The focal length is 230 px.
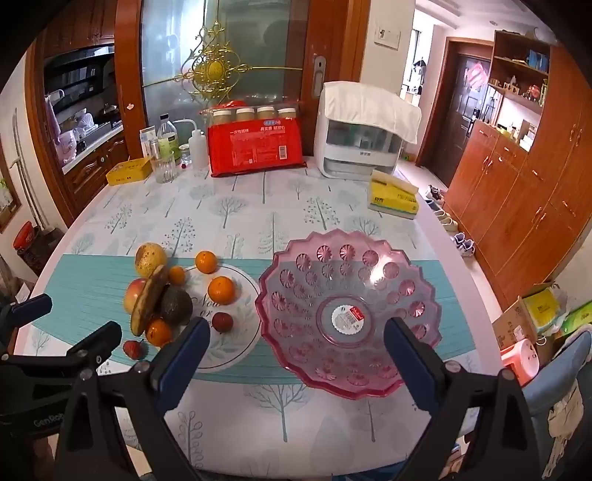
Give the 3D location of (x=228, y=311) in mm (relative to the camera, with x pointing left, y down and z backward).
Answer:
(110, 92, -346)

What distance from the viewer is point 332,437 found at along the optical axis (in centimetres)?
22.4

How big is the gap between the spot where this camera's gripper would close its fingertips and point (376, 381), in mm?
189

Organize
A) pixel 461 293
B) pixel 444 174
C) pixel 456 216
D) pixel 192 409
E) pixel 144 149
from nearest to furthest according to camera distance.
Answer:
pixel 192 409 → pixel 461 293 → pixel 144 149 → pixel 456 216 → pixel 444 174

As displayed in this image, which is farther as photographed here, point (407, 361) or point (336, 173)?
point (336, 173)

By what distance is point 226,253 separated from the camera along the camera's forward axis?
16.94 inches

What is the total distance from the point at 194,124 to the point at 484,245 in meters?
2.15

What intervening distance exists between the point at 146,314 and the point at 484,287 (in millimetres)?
2025

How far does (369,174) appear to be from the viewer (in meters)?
0.67

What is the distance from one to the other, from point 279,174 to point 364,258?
403 millimetres

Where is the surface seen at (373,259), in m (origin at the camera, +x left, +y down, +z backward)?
(-0.136, 0.009, -0.387)

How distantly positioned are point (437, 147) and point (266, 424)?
11.766 ft

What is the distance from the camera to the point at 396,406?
252mm

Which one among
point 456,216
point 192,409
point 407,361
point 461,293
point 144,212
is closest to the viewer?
point 407,361

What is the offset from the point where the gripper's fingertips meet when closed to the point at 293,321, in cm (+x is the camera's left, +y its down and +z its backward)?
(0.6, 6.0, -18.8)

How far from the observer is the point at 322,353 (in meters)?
0.29

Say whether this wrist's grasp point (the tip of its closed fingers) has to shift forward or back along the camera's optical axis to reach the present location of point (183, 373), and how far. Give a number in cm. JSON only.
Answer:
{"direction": "back", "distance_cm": 4.8}

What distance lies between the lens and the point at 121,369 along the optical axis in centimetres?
24.4

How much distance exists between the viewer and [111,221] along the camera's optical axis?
0.47m

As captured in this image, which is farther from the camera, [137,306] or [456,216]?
[456,216]

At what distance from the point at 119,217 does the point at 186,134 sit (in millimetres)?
370

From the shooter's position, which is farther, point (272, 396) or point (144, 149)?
point (144, 149)

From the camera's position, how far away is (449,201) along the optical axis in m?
1.91

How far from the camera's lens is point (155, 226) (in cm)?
46.9

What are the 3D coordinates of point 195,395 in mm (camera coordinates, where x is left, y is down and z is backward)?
(142, 196, -247)

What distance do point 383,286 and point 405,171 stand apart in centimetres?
282.6

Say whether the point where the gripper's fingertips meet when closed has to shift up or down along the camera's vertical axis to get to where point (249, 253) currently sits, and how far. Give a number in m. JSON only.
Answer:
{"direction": "up", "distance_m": 0.039}
